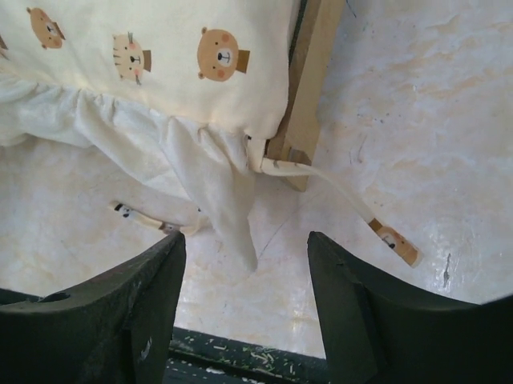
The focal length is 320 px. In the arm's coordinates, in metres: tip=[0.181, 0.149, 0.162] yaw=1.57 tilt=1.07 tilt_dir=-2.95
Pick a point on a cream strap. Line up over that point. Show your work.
Cream strap: at (271, 167)
Where the gripper would land: (304, 243)
Gap right in the picture: about 0.000 m
Gap up in the picture: about 0.043 m
Picture right, in the arm's axes = (cos(yaw), sin(yaw)) = (cos(1.57), sin(1.57)) = (0.001, 1.000)
Picture up, in the arm's axes = (-sin(yaw), cos(yaw)) = (-1.000, 0.001)
Move = gap right * picture right + gap up * picture up = 0.000 * (0.001, 1.000) + 0.043 * (-1.000, 0.001) = (-0.043, 0.000) m
Target = tip + move = (0.181, 0.149) + (-0.043, 0.000) = (0.138, 0.149) m
Length of the move = sqrt((-0.043)^2 + 0.000^2) = 0.043 m
Lined up to begin with (within 0.02 m)? 0.043 >= 0.02, so no
